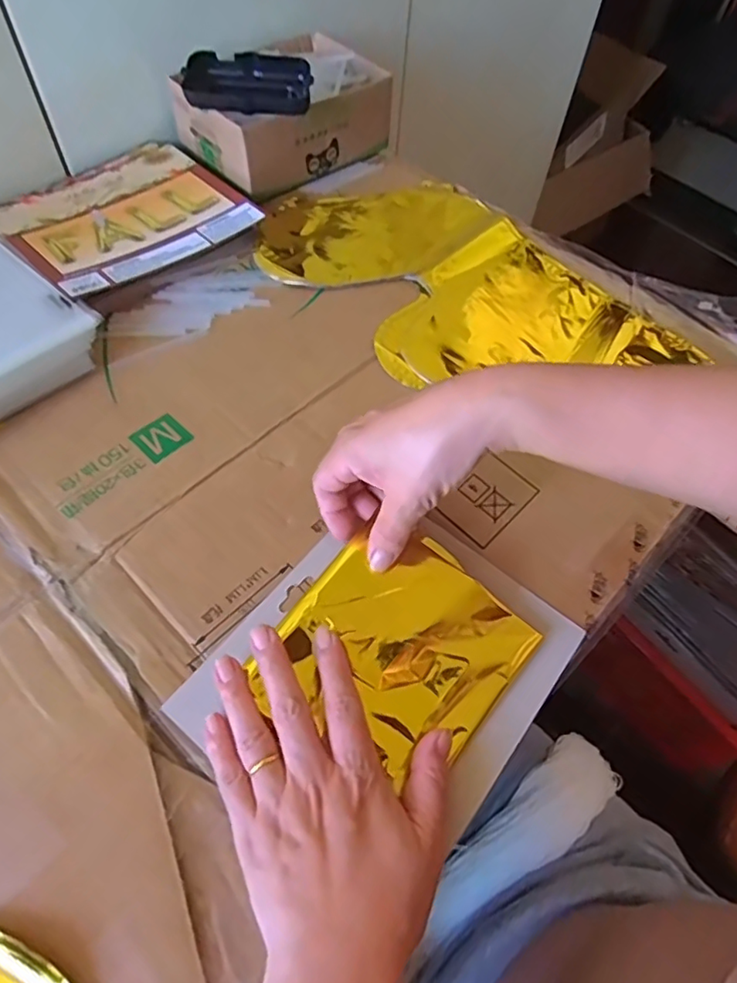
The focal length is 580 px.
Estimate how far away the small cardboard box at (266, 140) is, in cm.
58.3
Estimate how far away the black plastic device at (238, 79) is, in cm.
51.1
